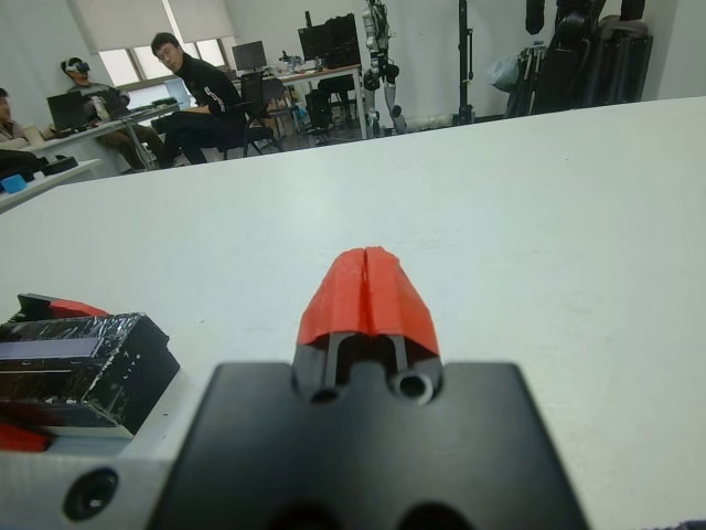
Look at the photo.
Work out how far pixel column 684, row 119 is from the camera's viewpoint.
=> I'd say 17.3 inches.
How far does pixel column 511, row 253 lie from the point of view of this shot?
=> 9.7 inches.
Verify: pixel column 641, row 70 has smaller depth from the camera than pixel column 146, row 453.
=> Nope.
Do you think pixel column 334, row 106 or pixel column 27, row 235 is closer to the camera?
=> The nearer one is pixel column 27, row 235.
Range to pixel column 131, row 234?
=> Roughly 16.2 inches from the viewpoint.
